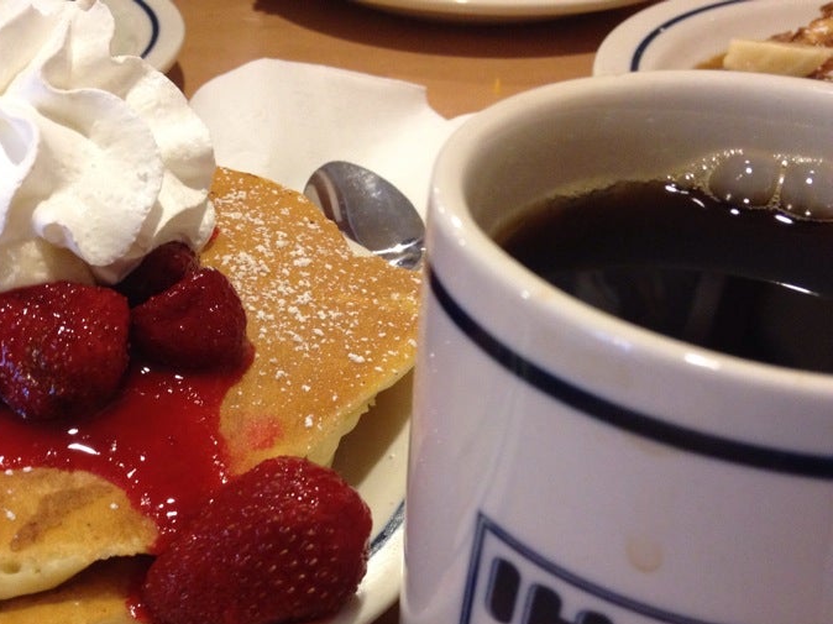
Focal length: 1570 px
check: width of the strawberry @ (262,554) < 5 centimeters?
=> Yes
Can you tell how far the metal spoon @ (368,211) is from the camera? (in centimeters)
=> 40.0
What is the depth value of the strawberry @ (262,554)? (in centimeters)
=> 26.6
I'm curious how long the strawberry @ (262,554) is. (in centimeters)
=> 4.1
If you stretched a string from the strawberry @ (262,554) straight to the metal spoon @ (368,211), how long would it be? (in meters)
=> 0.158
